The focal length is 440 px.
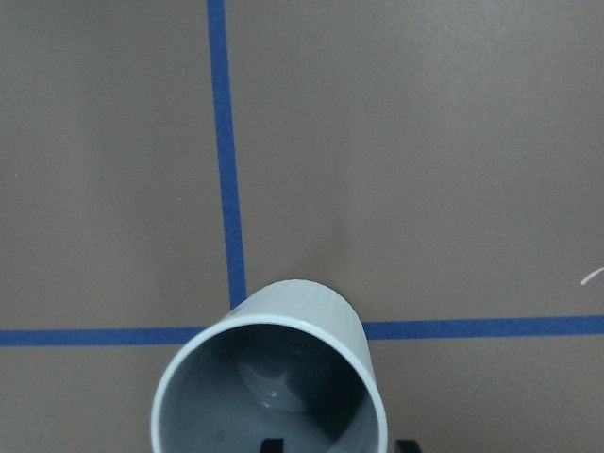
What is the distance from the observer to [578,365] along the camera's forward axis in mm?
230

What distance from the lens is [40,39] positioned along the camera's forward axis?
255 mm

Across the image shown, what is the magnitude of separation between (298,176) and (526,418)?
17.9 cm

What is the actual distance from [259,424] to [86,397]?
0.115 metres

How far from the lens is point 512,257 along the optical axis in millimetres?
232

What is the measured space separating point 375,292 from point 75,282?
17.5cm

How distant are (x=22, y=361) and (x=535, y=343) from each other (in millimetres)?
296

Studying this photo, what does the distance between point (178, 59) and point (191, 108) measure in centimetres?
2.8

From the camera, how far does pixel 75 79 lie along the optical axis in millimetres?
254

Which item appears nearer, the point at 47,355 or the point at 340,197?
the point at 340,197

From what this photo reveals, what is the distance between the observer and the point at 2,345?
26.4 cm

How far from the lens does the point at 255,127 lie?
0.800 ft

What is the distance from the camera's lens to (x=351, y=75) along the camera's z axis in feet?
0.778

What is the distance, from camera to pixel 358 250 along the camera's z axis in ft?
0.788

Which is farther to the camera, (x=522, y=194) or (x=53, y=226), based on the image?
(x=53, y=226)

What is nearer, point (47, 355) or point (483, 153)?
point (483, 153)

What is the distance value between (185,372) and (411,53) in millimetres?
192

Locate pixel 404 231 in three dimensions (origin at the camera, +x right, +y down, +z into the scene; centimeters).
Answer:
(5.5, 0.4, 23.7)

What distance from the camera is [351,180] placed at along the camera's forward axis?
239 millimetres

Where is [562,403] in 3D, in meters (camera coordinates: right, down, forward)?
(0.138, 0.095, 0.231)

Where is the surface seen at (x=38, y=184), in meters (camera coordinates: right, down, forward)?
(-0.157, -0.024, 0.259)
